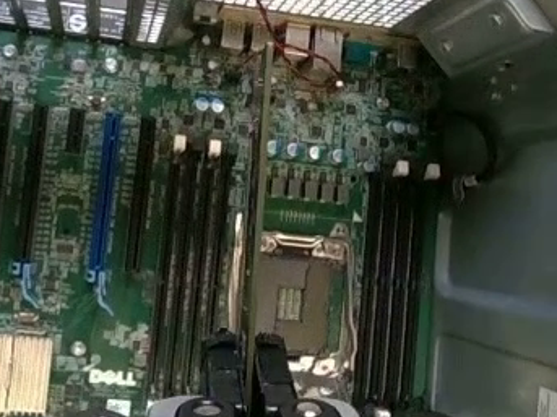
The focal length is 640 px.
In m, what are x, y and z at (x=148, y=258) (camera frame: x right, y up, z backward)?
(-0.076, -0.029, -0.367)

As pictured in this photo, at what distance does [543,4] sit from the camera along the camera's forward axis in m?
0.284

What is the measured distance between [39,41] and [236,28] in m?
0.115

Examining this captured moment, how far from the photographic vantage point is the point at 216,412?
11.4 centimetres

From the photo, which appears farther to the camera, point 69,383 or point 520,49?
point 69,383

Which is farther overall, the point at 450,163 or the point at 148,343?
the point at 450,163

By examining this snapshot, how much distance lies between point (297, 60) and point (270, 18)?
1.24 inches

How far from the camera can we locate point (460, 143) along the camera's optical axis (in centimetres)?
39.9

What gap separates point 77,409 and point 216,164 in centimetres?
16.1

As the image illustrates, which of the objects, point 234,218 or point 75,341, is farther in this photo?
point 234,218

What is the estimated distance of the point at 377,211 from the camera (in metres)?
0.406

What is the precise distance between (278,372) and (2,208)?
25.9 cm

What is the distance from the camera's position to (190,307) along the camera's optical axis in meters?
0.370

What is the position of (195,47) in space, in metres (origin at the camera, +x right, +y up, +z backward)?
(-0.050, 0.097, -0.379)

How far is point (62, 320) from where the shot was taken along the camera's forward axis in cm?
35.3

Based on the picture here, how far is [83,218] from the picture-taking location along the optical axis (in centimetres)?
35.7

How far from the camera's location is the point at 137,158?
36.6 centimetres

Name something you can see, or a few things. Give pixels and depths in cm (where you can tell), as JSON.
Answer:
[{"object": "processor socket", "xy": [299, 294], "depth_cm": 39.0}, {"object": "ram", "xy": [254, 189]}, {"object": "green motherboard", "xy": [49, 268], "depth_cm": 35.1}]
